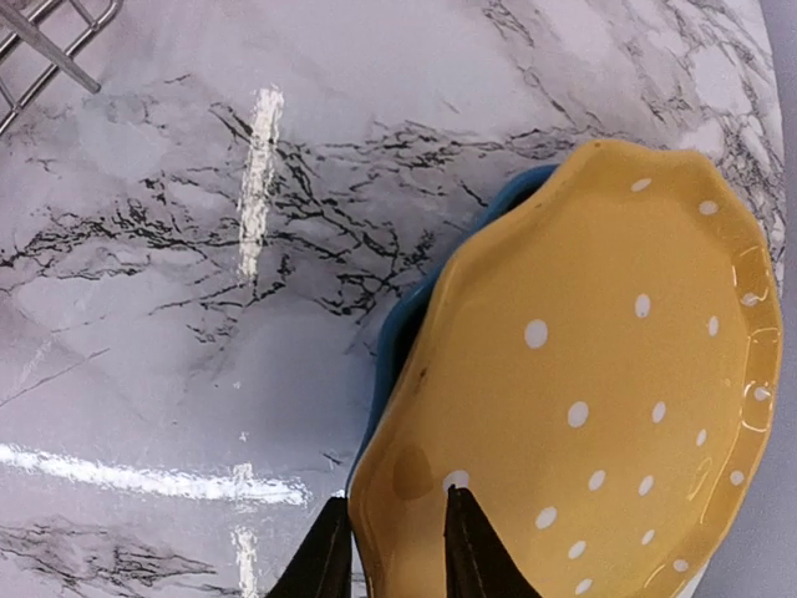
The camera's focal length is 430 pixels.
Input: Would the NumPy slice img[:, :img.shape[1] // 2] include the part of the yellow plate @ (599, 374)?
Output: no
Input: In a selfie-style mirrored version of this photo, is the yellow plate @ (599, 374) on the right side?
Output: no
